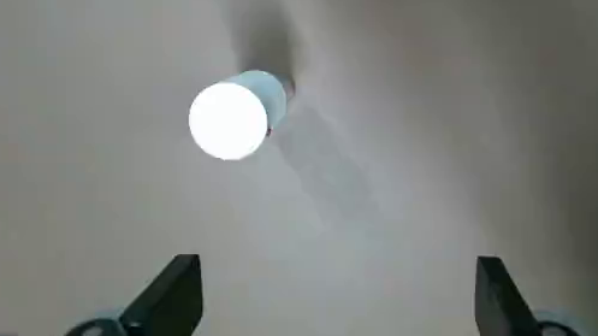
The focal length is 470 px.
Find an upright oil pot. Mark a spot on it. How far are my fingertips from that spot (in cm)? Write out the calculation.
Where the fingertips would meet: at (341, 263), depth: about 15.6 cm
Upright oil pot: at (230, 118), depth: about 35.5 cm
Forward = object depth - fingertip depth = 35.5 - 15.6 = 19.9 cm
Right of the fingertips: about -9.5 cm
Down from the fingertips: about -4.5 cm
Distance = sqrt(forward^2 + right^2 + down^2) = sqrt(19.9^2 + (-9.5)^2 + (-4.5)^2) = 22.5 cm
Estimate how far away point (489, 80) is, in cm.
53.7
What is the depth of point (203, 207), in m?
0.545
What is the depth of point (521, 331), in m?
0.103
